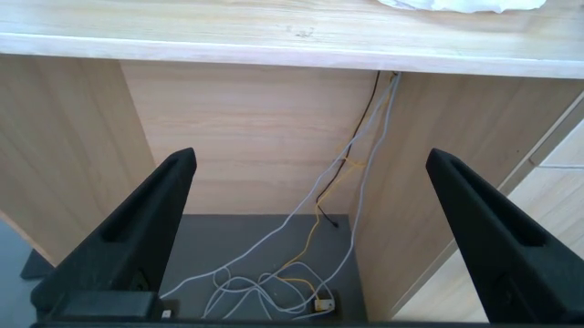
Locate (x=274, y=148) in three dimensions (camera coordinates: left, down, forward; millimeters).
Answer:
(68, -73, 1102)

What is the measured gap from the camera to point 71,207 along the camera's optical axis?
0.66m

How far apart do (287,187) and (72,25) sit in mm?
1003

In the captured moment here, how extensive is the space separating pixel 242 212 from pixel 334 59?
1141mm

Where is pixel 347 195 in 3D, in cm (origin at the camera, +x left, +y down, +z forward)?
(-22.7, 10.9, 129.1)

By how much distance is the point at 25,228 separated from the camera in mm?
540

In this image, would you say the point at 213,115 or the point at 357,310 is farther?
the point at 357,310

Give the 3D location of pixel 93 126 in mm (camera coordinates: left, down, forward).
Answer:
(478, -104, 733)

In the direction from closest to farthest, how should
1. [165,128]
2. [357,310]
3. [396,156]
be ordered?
[396,156] → [165,128] → [357,310]

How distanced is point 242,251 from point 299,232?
0.828ft

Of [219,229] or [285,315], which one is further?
[219,229]

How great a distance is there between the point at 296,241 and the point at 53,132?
0.93 meters

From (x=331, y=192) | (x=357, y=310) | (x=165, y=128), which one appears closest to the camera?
(x=165, y=128)

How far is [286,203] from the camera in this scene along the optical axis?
1.33 meters

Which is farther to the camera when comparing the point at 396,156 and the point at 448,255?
the point at 396,156

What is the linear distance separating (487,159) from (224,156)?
822 millimetres

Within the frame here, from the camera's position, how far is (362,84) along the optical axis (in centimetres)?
92.8

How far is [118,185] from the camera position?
854 millimetres

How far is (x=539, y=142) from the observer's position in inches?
17.29

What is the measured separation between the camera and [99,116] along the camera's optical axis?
2.478ft

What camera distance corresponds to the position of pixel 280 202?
4.334 ft

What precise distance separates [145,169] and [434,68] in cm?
97.5

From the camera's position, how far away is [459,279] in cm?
70.3
